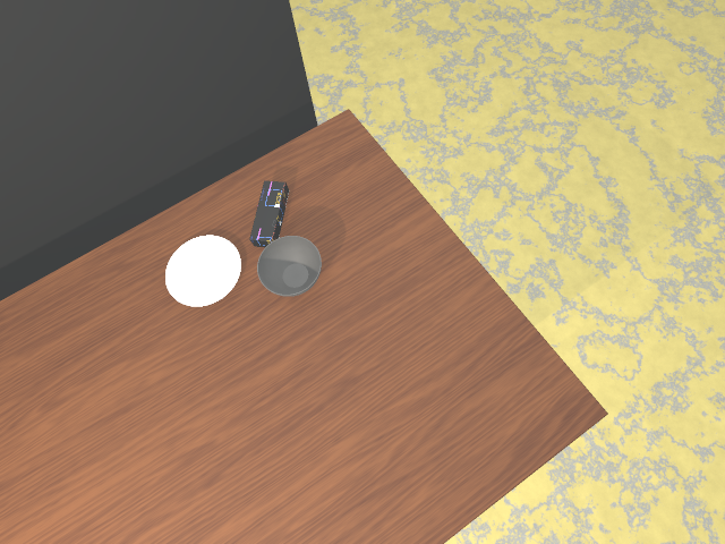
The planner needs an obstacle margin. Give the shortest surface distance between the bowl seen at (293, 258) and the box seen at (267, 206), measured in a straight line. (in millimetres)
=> 20 millimeters
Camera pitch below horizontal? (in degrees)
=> 68 deg
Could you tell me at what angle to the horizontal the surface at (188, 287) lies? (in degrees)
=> 1 deg
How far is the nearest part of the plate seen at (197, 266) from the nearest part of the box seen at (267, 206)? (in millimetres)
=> 30 millimeters
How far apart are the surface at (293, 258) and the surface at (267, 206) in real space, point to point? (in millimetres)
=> 113 millimeters
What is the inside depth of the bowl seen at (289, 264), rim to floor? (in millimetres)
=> 51 millimeters
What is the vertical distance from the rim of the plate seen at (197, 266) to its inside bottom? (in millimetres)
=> 10 millimeters
